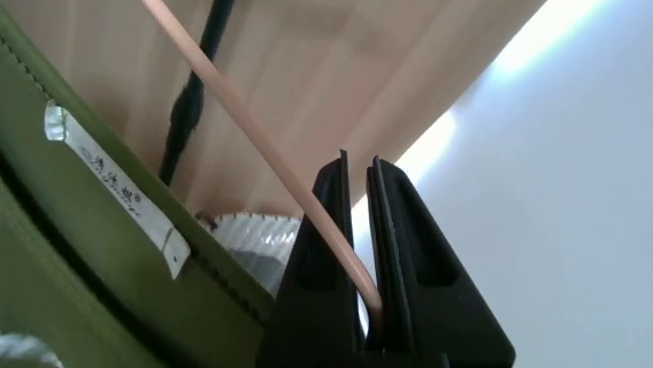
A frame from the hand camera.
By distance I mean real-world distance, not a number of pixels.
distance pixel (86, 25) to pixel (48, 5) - 56 millimeters
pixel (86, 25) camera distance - 642 millimeters
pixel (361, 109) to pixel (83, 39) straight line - 606 millimeters
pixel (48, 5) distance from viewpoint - 600 millimeters
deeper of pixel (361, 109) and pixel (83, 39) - pixel (361, 109)
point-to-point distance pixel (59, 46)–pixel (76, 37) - 36 millimeters
